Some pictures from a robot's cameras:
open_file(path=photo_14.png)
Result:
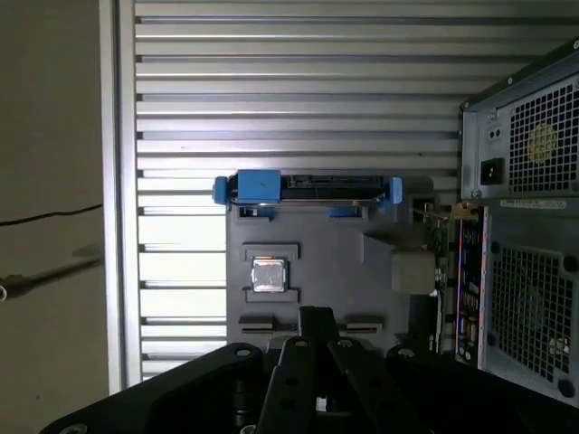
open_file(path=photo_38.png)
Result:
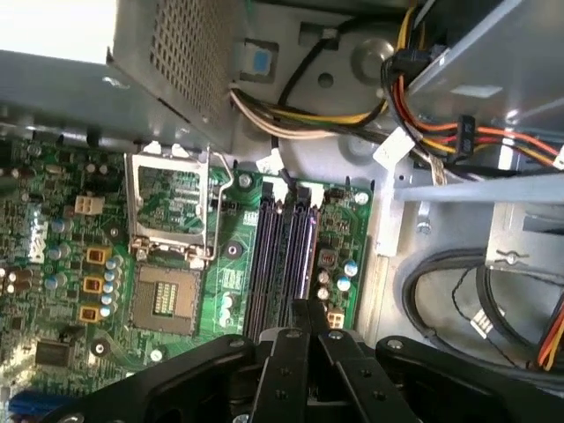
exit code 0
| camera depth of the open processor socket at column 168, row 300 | 21.8 cm |
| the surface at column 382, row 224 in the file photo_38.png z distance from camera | 22.1 cm |
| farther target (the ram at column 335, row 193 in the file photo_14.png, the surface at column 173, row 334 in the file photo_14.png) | The surface at column 173, row 334 in the file photo_14.png |
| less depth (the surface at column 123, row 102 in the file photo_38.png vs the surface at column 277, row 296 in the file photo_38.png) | The surface at column 123, row 102 in the file photo_38.png |
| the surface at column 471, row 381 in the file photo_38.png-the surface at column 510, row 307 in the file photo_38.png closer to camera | The surface at column 471, row 381 in the file photo_38.png |
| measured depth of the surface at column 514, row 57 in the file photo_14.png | 37.2 cm |
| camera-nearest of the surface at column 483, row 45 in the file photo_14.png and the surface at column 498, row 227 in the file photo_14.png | The surface at column 498, row 227 in the file photo_14.png |
